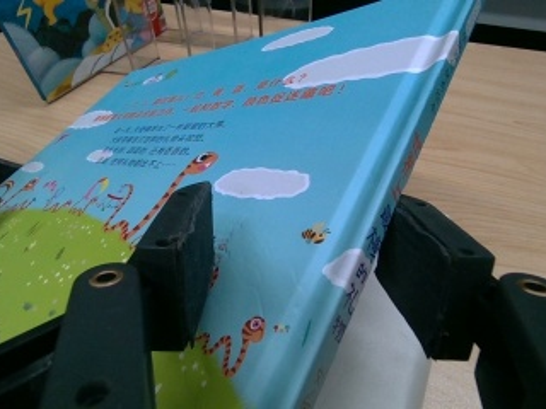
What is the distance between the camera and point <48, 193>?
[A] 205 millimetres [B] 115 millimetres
A
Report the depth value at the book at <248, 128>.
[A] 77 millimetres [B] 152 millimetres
B
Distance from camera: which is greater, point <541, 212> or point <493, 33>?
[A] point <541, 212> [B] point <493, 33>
B
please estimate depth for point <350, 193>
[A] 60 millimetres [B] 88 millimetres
B
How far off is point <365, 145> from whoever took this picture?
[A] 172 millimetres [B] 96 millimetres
B
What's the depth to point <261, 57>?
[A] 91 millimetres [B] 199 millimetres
B
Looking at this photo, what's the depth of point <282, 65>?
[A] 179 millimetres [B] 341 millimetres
A
